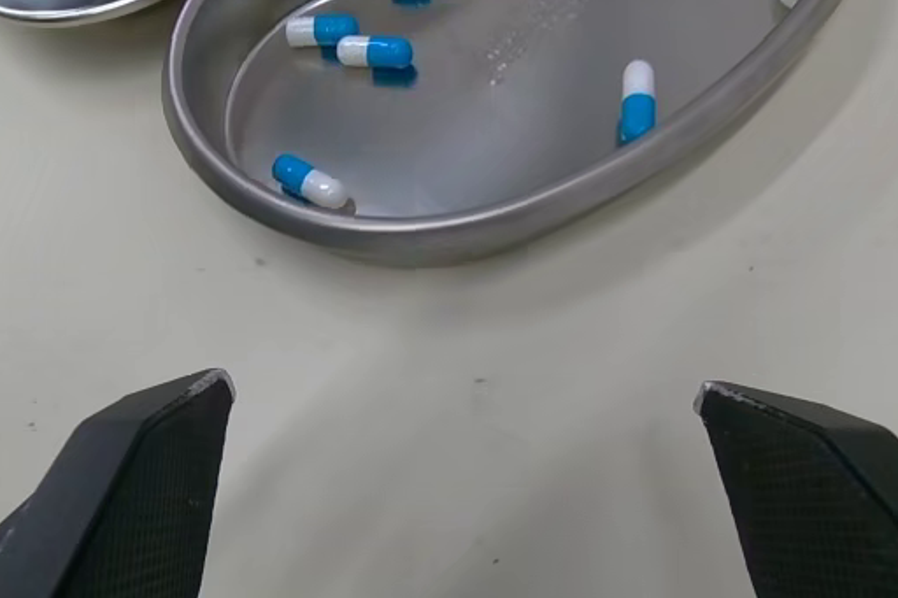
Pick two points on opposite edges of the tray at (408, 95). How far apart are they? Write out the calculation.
True size ≈ 13.0 cm
Edge pixels: (165, 95), (762, 95)
Size in pixels = 762 − 165 = 597 px
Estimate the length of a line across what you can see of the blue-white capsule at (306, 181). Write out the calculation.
True size ≈ 2.0 cm
Edge pixels: (273, 165), (346, 201)
Size in pixels = √((346 − 273)² + (201 − 165)²) = 81 px
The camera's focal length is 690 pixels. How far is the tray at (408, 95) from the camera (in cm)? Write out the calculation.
Depth = focal length × true size ÷ size in pixels = 690 × 13.0 ÷ 597 = 15.0 cm
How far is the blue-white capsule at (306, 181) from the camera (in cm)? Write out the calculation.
Depth = focal length × true size ÷ size in pixels = 690 × 2.0 ÷ 81 = 17.0 cm
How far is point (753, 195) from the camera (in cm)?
15.4
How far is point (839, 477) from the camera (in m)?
0.07
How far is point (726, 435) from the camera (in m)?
0.10
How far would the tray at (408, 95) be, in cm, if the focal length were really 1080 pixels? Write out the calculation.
Depth = focal length × true size ÷ size in pixels = 1080 × 13.0 ÷ 597 = 23.5 cm
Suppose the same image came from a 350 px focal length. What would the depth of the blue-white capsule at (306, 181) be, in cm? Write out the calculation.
Depth = focal length × true size ÷ size in pixels = 350 × 2.0 ÷ 81 = 8.6 cm
